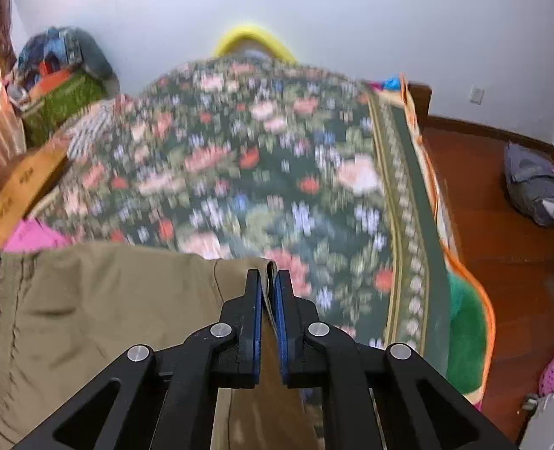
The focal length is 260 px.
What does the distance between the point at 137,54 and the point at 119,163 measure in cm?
131.3

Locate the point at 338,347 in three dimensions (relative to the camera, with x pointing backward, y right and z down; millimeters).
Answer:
(-70, 19, 36)

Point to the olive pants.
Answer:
(101, 307)

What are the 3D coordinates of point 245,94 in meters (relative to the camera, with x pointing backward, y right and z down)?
(-0.449, -0.058, -0.245)

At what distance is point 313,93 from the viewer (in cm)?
40.1

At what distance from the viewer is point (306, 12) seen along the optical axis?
3.173 feet

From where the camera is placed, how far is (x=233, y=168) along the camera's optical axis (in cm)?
30.1

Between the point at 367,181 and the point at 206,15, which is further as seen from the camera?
the point at 206,15

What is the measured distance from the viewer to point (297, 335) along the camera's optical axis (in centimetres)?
8.1

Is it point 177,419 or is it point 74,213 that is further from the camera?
point 74,213

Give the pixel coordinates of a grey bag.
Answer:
(536, 184)

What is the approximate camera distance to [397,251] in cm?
24.1

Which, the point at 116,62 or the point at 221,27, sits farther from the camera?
the point at 116,62

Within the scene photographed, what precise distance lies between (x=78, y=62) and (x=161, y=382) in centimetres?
176.2

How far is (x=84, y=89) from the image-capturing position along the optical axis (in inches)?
44.04

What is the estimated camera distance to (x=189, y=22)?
1.032m

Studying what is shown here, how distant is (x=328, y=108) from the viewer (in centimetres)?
36.8

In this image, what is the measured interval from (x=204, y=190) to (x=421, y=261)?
24.3 centimetres

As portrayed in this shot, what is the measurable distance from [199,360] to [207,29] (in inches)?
59.30
